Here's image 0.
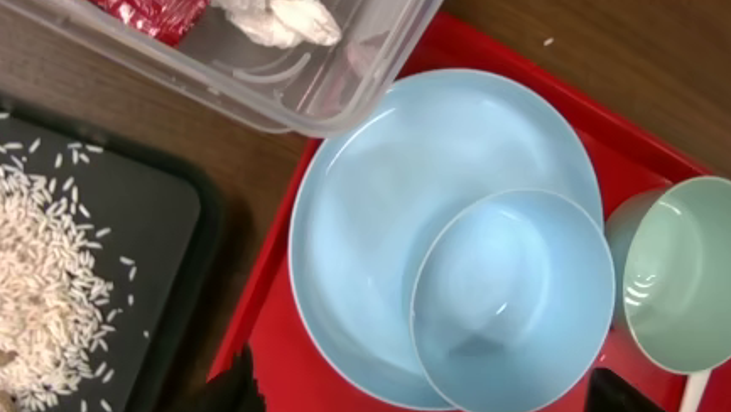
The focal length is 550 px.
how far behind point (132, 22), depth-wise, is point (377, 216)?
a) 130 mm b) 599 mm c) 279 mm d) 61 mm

d

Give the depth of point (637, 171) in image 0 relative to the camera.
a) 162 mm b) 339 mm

b

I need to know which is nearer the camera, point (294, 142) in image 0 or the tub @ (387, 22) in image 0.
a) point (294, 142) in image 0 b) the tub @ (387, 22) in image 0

b

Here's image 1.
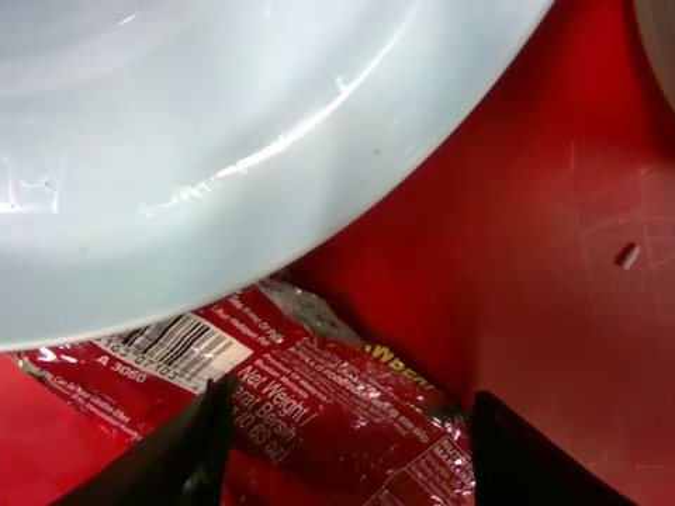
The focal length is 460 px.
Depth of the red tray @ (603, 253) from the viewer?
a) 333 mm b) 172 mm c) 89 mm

c

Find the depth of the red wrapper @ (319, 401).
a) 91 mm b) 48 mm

a

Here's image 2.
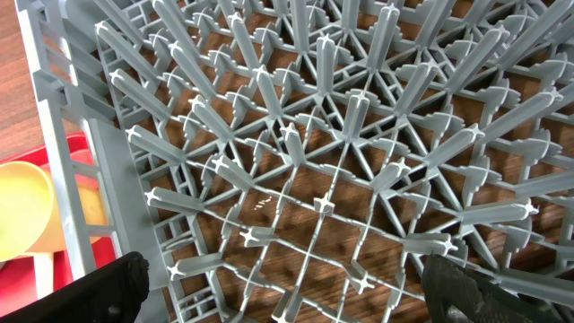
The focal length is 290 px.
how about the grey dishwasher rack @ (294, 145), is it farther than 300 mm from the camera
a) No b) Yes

a

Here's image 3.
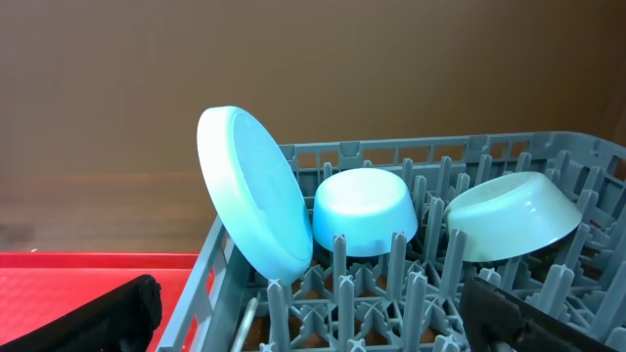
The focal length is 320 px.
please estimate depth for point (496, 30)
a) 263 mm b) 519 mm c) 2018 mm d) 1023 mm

b

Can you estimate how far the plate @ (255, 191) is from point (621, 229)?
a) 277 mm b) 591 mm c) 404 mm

c

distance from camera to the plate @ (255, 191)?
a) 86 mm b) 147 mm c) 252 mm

c

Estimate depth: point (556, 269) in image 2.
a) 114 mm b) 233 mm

b

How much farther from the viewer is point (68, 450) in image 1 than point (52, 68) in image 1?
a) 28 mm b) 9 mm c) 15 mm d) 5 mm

a

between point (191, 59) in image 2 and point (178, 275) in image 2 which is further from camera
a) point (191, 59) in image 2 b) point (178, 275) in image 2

a

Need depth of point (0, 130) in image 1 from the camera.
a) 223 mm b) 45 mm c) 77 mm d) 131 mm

c

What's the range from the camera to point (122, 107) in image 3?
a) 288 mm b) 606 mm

b

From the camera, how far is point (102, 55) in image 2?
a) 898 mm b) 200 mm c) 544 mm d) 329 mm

d

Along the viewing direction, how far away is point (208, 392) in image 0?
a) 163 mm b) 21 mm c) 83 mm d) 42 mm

c

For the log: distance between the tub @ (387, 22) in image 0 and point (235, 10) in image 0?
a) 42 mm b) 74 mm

b

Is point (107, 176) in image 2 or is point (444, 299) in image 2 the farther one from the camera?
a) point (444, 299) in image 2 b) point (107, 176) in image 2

b

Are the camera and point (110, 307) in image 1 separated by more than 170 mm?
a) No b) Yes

a

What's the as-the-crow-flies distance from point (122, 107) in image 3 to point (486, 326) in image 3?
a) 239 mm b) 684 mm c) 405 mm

b

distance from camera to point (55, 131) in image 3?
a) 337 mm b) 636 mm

b

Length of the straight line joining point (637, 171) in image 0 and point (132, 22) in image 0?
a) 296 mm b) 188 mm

a

